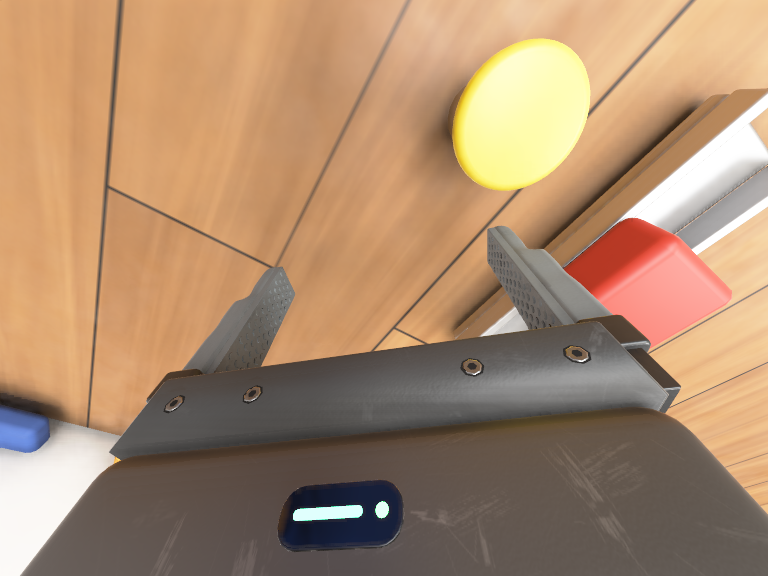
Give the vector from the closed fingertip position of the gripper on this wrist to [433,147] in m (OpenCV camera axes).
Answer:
(0.032, -0.076, 0.024)

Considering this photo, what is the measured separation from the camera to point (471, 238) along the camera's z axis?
0.212 meters

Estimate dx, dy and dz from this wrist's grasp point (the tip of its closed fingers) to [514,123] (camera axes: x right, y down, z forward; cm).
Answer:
(5.3, -5.3, -4.0)

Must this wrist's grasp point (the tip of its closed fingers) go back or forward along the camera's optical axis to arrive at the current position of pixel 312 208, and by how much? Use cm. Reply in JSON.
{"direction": "forward", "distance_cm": 4.6}

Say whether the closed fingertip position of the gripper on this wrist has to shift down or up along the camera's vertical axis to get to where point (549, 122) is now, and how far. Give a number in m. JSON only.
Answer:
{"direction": "up", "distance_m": 0.054}

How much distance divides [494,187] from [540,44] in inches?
1.97

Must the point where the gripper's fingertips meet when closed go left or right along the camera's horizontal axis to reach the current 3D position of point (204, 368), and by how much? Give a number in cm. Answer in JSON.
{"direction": "left", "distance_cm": 6.1}

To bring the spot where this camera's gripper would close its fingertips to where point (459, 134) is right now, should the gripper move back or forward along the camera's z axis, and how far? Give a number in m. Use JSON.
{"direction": "back", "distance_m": 0.038}

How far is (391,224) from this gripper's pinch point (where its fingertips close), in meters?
0.063

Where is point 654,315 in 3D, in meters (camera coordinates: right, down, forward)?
(0.155, 0.016, 0.157)

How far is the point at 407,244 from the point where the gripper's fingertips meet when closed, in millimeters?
68

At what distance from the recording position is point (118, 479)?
0.173 feet

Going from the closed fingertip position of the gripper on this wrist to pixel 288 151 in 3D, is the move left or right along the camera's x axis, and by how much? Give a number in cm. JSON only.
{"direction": "left", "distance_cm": 6.1}

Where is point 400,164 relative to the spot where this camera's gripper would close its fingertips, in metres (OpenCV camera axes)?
(0.011, -0.068, 0.030)

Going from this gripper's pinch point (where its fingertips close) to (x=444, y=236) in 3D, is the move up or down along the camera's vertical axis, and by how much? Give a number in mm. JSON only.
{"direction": "up", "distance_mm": 26}

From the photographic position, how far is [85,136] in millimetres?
173

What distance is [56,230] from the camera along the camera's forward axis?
20.9cm

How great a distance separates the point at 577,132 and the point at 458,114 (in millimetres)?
50

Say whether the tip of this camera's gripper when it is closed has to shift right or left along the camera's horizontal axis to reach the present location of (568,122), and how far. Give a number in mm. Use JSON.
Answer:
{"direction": "right", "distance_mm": 75}

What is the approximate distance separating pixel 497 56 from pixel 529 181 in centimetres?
5.0
